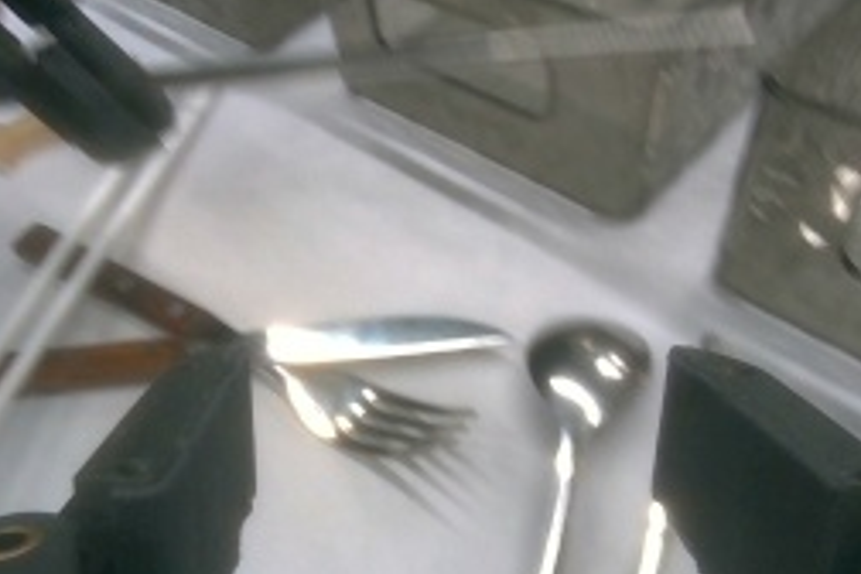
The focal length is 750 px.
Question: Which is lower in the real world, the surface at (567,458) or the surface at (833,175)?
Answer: surface at (567,458)

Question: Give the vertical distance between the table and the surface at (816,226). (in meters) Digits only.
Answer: 0.042

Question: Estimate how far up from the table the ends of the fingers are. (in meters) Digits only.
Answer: 0.104

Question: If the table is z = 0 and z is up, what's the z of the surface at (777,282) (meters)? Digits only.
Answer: 0.016

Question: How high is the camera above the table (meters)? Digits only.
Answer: 0.199

